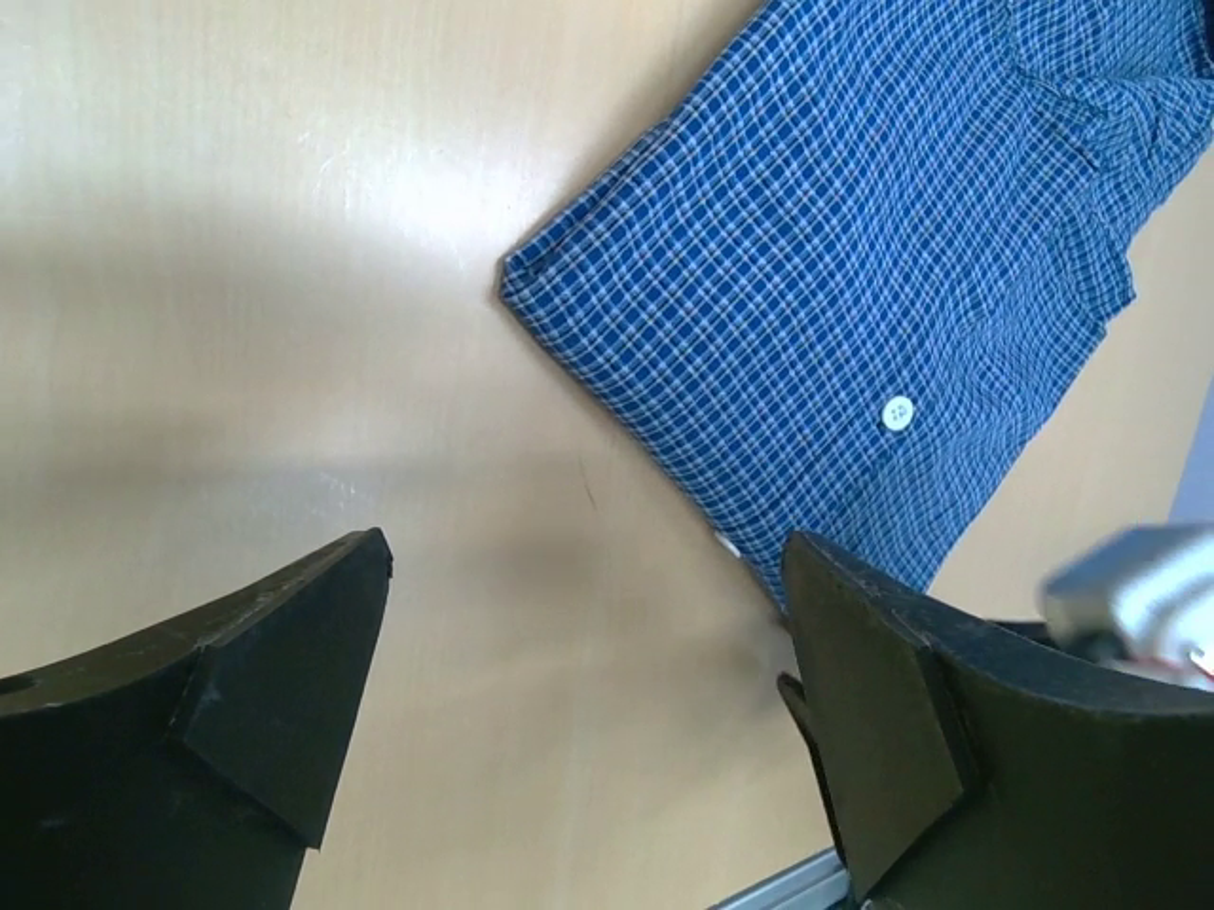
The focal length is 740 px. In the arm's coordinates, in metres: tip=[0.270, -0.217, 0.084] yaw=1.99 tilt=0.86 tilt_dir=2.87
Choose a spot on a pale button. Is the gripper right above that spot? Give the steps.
Pale button: at (900, 408)
Spot straight below the gripper: (432, 467)
Offset right in the image ~ 0.175 m
Offset up in the image ~ 0.001 m
Image right, in the arm's axes = (cos(yaw), sin(yaw)) = (cos(1.99), sin(1.99)) = (-0.407, 0.913)
Image up, in the arm's axes = (-sin(yaw), cos(yaw)) = (-0.913, -0.407)
Move = offset right * image right + offset up * image up = 0.175 * (-0.407, 0.913) + 0.001 * (-0.913, -0.407) = (-0.072, 0.159) m
Goal = tip + move = (0.270, -0.217) + (-0.072, 0.159) = (0.198, -0.058) m
Distance to move = sqrt((-0.072)**2 + 0.159**2) = 0.175 m
Lined up (within 0.02 m)? 0.175 >= 0.02, so no
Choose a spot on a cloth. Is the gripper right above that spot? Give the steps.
Cloth: at (892, 203)
Spot straight below the gripper: (432, 467)
Offset right in the image ~ 0.167 m
Offset up in the image ~ 0.075 m
Image right, in the arm's axes = (cos(yaw), sin(yaw)) = (cos(1.99), sin(1.99)) = (-0.407, 0.913)
Image up, in the arm's axes = (-sin(yaw), cos(yaw)) = (-0.913, -0.407)
Move = offset right * image right + offset up * image up = 0.167 * (-0.407, 0.913) + 0.075 * (-0.913, -0.407) = (-0.136, 0.122) m
Goal = tip + move = (0.270, -0.217) + (-0.136, 0.122) = (0.134, -0.095) m
Distance to move = sqrt((-0.136)**2 + 0.122**2) = 0.183 m
Lined up (within 0.02 m)? 0.183 >= 0.02, so no
